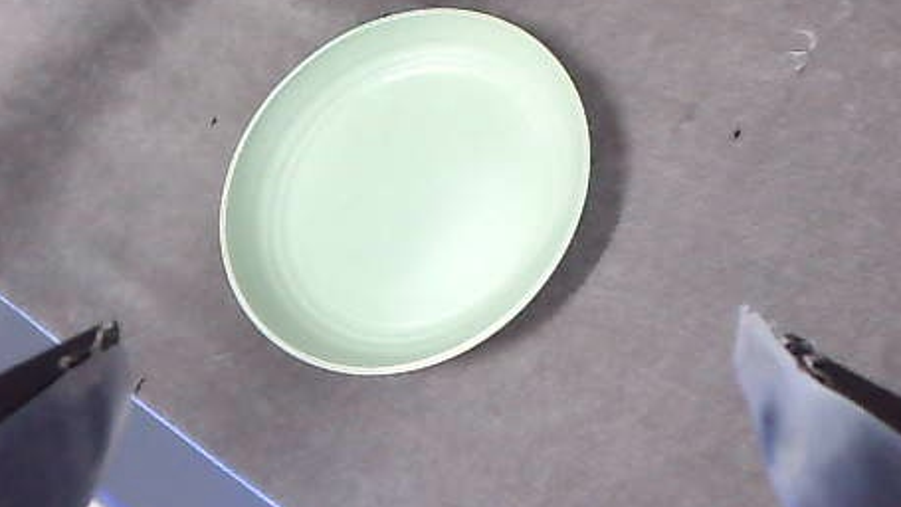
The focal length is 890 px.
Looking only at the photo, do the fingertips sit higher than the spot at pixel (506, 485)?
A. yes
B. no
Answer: A.
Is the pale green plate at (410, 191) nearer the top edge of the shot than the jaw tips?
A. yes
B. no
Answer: A.
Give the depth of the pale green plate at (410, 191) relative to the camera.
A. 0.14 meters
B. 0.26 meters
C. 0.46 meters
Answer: C.
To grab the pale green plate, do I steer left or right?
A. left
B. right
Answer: A.
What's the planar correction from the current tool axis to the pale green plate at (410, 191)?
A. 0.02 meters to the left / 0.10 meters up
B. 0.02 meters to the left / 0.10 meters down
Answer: B.
